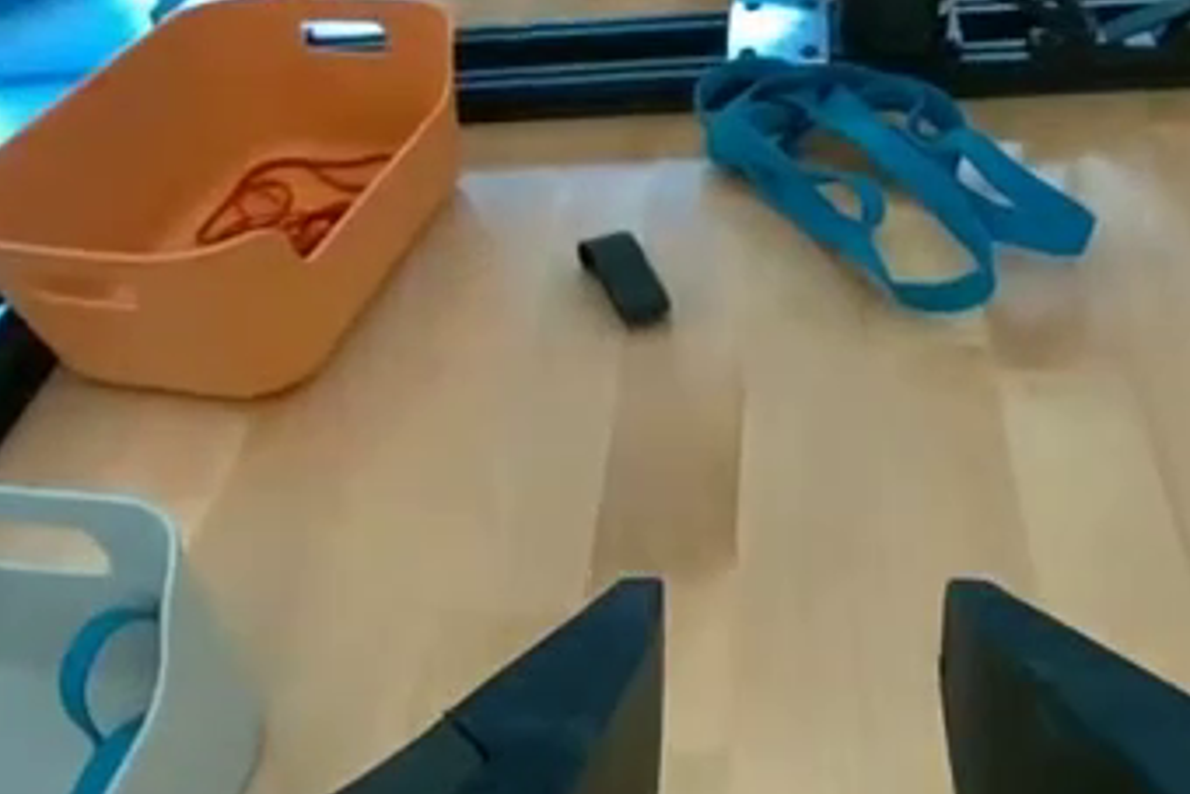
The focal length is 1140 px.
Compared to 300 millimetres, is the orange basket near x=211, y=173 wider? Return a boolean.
false
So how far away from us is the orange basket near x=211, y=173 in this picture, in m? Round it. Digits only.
0.54
